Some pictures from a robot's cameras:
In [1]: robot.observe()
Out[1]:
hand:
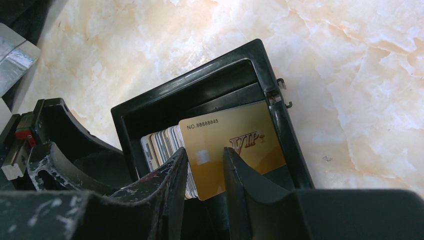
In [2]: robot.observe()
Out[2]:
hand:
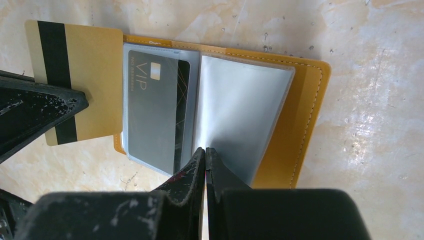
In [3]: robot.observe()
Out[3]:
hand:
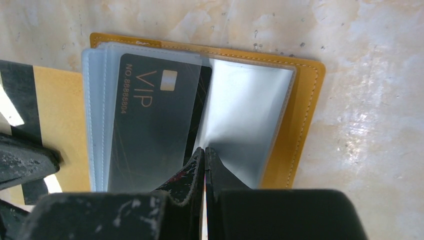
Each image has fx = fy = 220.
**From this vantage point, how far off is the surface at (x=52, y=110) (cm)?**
10.5cm.

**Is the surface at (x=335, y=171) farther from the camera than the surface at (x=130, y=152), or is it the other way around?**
The surface at (x=130, y=152).

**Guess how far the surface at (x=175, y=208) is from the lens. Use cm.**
3.9cm.

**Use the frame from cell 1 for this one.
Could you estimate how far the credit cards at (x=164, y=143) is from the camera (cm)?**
15.6cm.

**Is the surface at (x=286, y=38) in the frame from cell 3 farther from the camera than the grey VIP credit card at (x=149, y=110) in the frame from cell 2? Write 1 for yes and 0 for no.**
0

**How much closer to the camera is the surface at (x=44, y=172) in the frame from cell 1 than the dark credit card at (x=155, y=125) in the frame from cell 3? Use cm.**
3.7cm.

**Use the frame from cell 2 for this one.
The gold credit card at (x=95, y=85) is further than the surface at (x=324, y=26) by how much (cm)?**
4.3cm.

